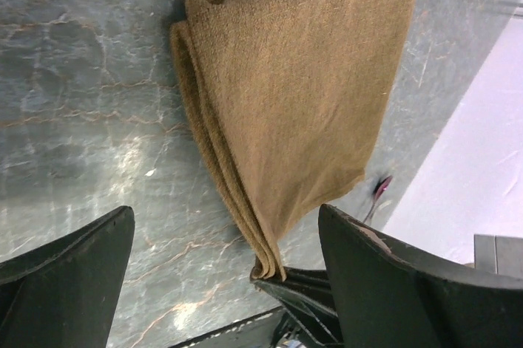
[request] Is the cloth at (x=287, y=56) left or right of the gripper, and by how much? [mm]
[reply] 39 mm to the right
[request] How far does the TCP still need to travel forward to reach the level of the cloth? [mm]
[reply] 98 mm
